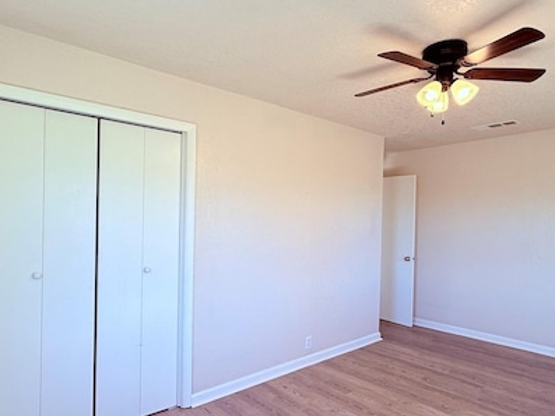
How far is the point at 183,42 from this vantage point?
7.15ft

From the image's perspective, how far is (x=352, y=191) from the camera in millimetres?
4233

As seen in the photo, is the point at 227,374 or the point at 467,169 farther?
the point at 467,169

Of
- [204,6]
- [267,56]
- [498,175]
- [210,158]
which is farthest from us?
[498,175]

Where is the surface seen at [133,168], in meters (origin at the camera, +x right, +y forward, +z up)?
(-1.00, 2.49, 0.27)

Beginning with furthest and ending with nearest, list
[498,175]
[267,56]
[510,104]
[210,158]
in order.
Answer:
[498,175] > [510,104] > [210,158] > [267,56]

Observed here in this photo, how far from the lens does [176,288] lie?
8.93 feet

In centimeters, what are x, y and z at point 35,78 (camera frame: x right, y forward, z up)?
(-140, 206, 74)

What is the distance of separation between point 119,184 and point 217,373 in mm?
1676

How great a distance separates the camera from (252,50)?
231cm

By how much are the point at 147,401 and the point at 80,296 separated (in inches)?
37.3

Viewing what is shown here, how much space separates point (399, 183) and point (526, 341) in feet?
7.94

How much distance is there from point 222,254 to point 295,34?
167 cm

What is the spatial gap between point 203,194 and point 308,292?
5.08 feet

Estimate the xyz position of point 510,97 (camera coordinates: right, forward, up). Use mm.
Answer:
(1883, 3206, 895)

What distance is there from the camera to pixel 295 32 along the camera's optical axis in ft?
6.91

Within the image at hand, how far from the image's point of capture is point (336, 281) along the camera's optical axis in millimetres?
4008

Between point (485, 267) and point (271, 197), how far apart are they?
10.1 ft

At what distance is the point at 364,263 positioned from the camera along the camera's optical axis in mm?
4393

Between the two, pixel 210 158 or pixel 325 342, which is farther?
pixel 325 342

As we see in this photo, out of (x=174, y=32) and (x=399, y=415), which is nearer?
(x=174, y=32)

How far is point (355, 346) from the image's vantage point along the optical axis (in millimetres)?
4214

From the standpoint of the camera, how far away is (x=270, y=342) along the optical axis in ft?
10.9
